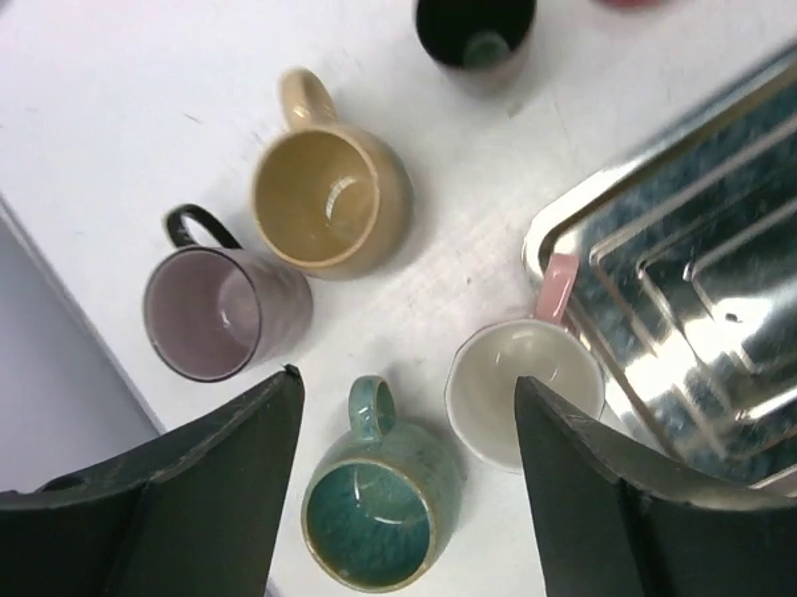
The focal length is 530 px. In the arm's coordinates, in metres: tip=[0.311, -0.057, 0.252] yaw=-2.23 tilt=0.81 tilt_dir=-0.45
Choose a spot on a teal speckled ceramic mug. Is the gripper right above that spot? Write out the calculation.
Teal speckled ceramic mug: at (382, 497)
Spot straight below the gripper: (470, 335)
Error right in the image ≈ -0.082 m
Error up in the image ≈ -0.144 m
Image right, in the arm's axes = (cos(yaw), sin(yaw)) = (cos(-2.23), sin(-2.23)) = (-0.612, -0.790)
Image up, in the arm's axes = (-sin(yaw), cos(yaw)) = (0.790, -0.612)
Move = error right · image right + error up · image up = -0.082 · (-0.612, -0.790) + (-0.144) · (0.790, -0.612) = (-0.064, 0.153) m
Target = tip + move = (0.311, -0.057) + (-0.064, 0.153) = (0.247, 0.096) m
Length of the move = √((-0.064)² + 0.153²) = 0.166 m
Lined up (within 0.02 m)? 0.166 ≥ 0.02, so no
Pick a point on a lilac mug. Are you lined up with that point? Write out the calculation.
Lilac mug: at (222, 309)
Spot straight below the gripper: (470, 335)
Error right in the image ≈ -0.219 m
Error up in the image ≈ 0.001 m
Image right, in the arm's axes = (cos(yaw), sin(yaw)) = (cos(-2.23), sin(-2.23)) = (-0.612, -0.790)
Image up, in the arm's axes = (-sin(yaw), cos(yaw)) = (0.790, -0.612)
Move = error right · image right + error up · image up = -0.219 · (-0.612, -0.790) + 0.001 · (0.790, -0.612) = (0.135, 0.172) m
Target = tip + move = (0.311, -0.057) + (0.135, 0.172) = (0.446, 0.115) m
Length of the move = √(0.135² + 0.172²) = 0.219 m
Lined up (within 0.02 m)? 0.219 ≥ 0.02, so no
